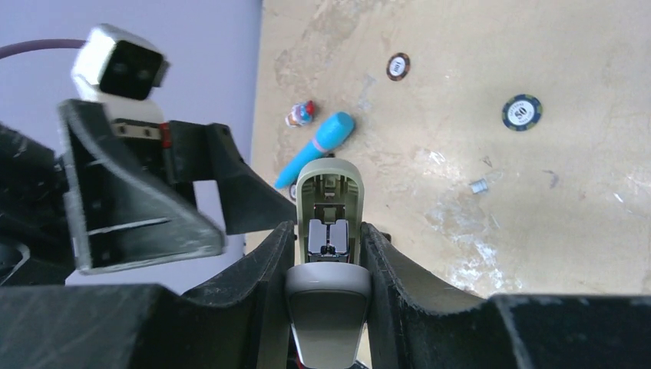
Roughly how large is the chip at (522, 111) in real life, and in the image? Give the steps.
Real size ≈ 4.0 cm
Edges: (522, 94), (522, 131)
Size in the image = 131 - 94 = 37 px
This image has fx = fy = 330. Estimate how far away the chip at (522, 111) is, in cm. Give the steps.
Depth = focal length · real size / size in the image = 330 · 4.0 / 37 = 35.7 cm
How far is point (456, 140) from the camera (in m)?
0.420
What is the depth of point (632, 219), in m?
0.297
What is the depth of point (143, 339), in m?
0.035
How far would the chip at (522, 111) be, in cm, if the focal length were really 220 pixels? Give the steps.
Depth = focal length · real size / size in the image = 220 · 4.0 / 37 = 23.8 cm
